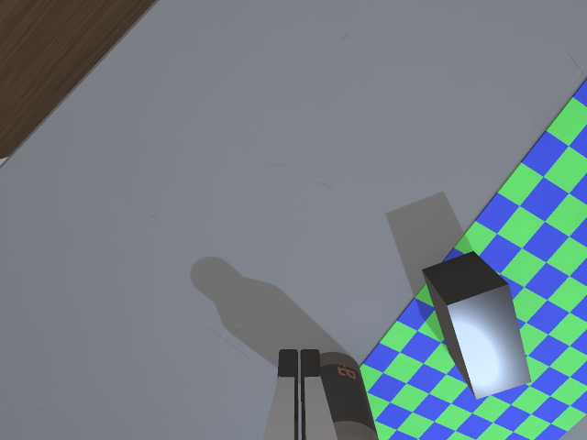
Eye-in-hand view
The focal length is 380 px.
> Distance from the block located at (478, 324) to the bottle located at (347, 397)?
11.0 cm
> For the log: distance between the spot at (213, 330) and the spot at (79, 42)?
64.0 cm
> How much is the distance from the spot at (99, 167) to the spot at (237, 181)?
9.8 cm
